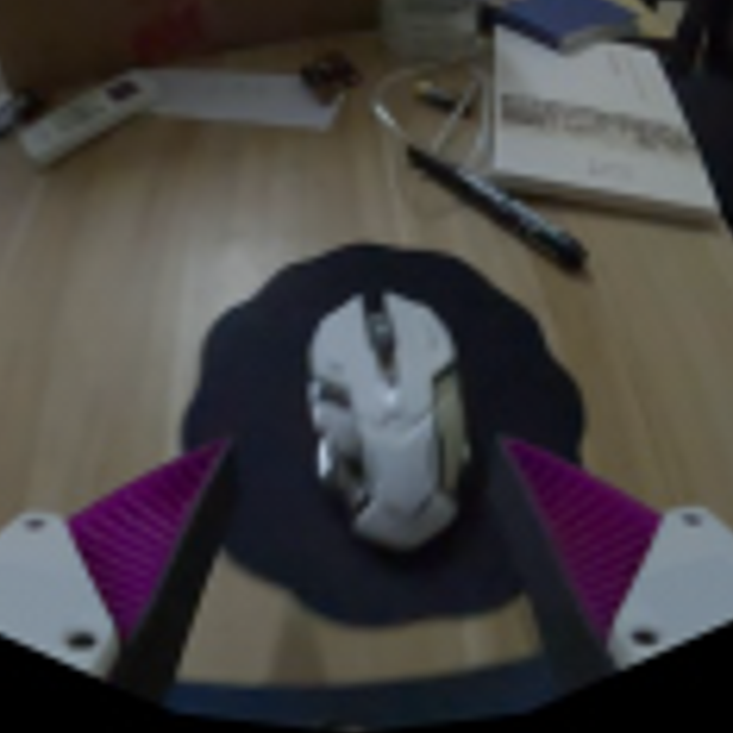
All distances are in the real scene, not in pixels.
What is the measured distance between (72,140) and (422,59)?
1.058 feet

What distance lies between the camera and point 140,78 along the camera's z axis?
1.362 feet

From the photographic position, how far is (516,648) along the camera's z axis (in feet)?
0.704

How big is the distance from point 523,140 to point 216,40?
0.318m

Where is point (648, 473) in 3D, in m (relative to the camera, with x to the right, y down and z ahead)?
(0.142, 0.062, 0.251)

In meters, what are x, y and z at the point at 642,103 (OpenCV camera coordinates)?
(0.240, -0.210, 0.386)

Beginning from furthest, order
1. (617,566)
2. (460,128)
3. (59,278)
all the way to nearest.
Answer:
1. (460,128)
2. (59,278)
3. (617,566)

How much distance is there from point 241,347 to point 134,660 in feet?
0.751

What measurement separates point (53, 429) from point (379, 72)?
390mm

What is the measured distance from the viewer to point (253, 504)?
0.252 metres

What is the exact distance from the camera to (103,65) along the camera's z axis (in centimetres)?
43.9

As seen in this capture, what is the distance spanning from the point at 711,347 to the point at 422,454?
0.653ft

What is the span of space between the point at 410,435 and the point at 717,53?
1.283 metres

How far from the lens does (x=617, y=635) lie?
7.4cm

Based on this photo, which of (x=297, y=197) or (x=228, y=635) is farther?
(x=297, y=197)

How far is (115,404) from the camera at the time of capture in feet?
0.913

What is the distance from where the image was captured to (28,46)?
0.394 metres

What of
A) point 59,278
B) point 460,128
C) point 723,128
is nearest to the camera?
point 59,278

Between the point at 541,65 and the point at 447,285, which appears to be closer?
the point at 447,285

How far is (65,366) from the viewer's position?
29.0 cm

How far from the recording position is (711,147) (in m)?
0.813

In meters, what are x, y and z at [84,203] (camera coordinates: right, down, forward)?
(-0.212, -0.112, 0.358)
